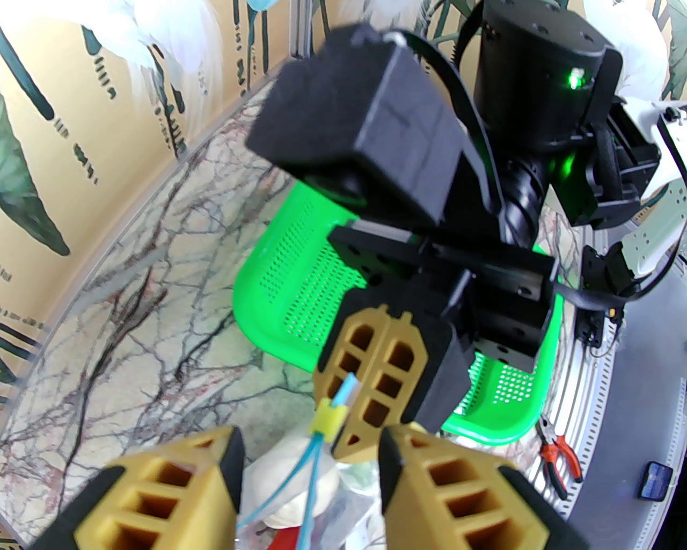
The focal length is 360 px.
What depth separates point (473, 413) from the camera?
393mm

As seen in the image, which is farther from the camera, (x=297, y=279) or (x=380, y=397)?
(x=297, y=279)

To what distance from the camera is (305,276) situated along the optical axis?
1.559 feet

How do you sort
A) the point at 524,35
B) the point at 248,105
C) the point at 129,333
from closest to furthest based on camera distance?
the point at 524,35
the point at 129,333
the point at 248,105

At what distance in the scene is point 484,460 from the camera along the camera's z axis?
0.06 meters

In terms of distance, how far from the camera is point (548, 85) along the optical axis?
10.2cm

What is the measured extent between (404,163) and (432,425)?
0.10 m

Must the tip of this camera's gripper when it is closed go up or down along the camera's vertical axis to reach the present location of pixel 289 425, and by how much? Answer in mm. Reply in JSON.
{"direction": "down", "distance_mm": 143}

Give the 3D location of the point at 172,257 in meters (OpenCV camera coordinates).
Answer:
(-0.197, -0.010, 0.483)

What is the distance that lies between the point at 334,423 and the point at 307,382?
0.31m

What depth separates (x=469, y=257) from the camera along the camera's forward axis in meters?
0.12

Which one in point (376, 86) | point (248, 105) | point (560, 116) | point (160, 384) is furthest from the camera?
point (248, 105)

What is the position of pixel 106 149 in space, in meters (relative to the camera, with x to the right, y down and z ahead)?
(-0.291, -0.163, 0.425)

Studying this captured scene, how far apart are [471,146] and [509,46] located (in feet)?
0.19

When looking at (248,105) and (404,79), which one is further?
(248,105)

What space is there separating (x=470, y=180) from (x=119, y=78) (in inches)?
18.48

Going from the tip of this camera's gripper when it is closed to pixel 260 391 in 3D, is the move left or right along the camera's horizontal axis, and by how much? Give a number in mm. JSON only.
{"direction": "left", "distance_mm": 57}

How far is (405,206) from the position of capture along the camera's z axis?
0.09m

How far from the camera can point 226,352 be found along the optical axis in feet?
1.41

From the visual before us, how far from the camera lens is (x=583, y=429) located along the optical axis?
1.241 feet

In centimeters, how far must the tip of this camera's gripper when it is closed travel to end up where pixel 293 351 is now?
25.1

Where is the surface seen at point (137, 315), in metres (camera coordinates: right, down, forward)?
(-0.236, 0.069, 0.442)

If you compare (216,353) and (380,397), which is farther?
(216,353)

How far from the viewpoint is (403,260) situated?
0.443 ft

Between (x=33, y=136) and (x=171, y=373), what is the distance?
0.34m

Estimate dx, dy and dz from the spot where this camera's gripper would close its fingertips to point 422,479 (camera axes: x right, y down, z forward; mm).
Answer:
(28, -1, -31)

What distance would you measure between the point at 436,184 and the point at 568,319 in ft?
1.81
